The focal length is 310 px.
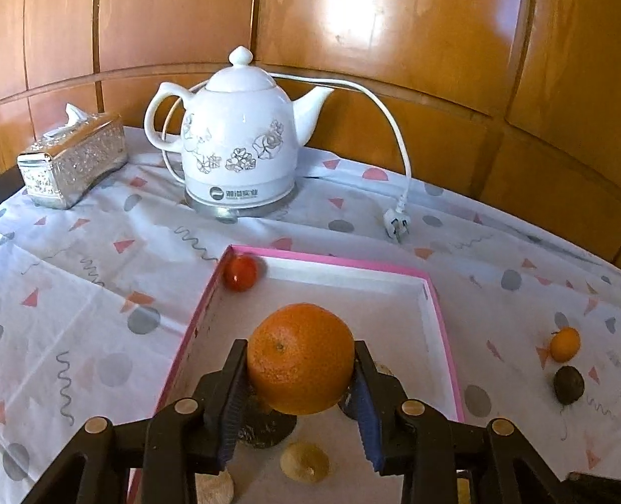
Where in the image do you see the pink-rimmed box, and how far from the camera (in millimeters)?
(393, 316), 258 millimeters

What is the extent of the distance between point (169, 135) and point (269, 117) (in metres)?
0.30

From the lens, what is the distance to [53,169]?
0.30 metres

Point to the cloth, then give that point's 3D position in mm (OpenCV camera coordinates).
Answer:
(50, 318), at (-241, 59, 206)

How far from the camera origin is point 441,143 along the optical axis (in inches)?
16.23

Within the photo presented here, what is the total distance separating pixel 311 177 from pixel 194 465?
42.8 centimetres

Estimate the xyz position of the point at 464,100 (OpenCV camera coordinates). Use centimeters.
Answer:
(22.2, -21.8, 36.3)

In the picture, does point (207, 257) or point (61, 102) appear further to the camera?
point (61, 102)

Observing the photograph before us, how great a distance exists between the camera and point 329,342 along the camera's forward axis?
0.321ft

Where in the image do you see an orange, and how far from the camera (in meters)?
[301,358], 0.093 meters

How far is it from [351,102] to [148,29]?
1.299 feet

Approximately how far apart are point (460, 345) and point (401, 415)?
0.672 feet

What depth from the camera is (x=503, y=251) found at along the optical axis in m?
0.37

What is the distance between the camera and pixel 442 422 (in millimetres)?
68

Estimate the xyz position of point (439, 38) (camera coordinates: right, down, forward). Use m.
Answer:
(0.178, -0.293, 0.321)

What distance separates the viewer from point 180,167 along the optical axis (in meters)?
0.43

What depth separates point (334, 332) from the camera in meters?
0.10

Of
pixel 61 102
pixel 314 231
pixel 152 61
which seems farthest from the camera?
pixel 61 102

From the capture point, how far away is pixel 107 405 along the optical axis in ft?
0.53

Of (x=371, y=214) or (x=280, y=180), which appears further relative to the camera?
(x=371, y=214)
